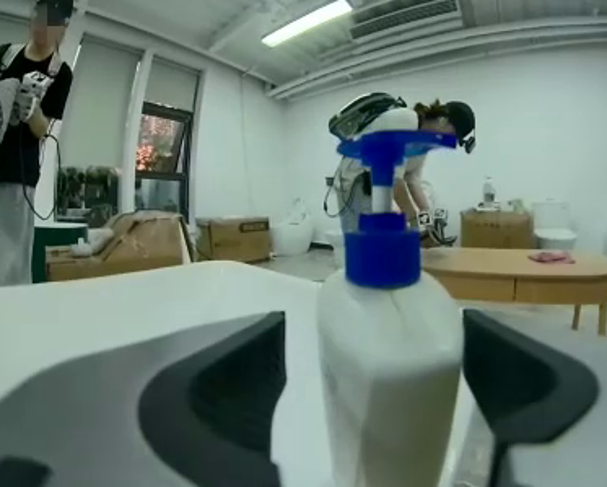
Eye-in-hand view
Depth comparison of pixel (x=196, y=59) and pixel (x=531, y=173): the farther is pixel (x=196, y=59).
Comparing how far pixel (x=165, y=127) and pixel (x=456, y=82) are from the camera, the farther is pixel (x=165, y=127).
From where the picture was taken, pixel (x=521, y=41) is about 1.35 meters away.
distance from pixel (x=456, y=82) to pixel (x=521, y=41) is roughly 0.92 meters
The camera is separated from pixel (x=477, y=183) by 2.14 meters.
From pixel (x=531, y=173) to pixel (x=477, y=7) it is 1.95 meters.
